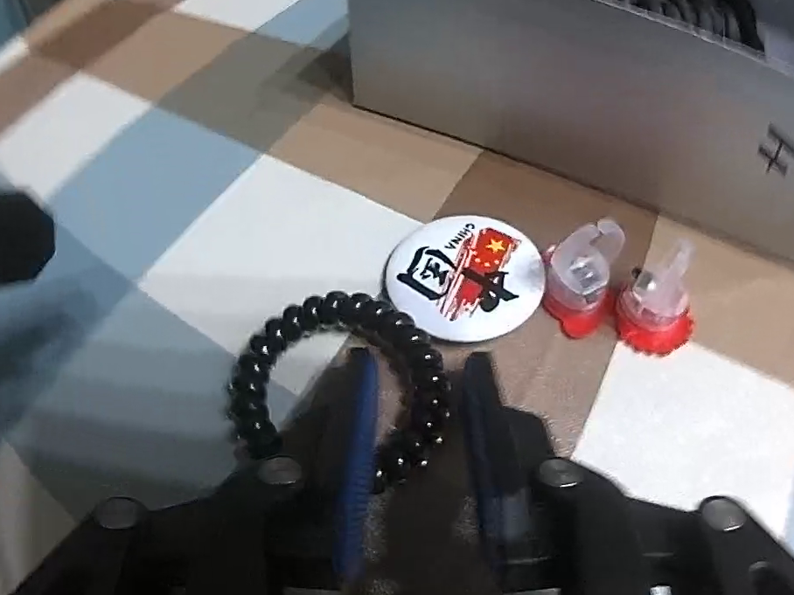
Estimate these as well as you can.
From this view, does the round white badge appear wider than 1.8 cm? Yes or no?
Yes.

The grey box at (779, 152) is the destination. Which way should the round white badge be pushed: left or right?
Right.

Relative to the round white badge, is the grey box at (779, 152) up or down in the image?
Up.

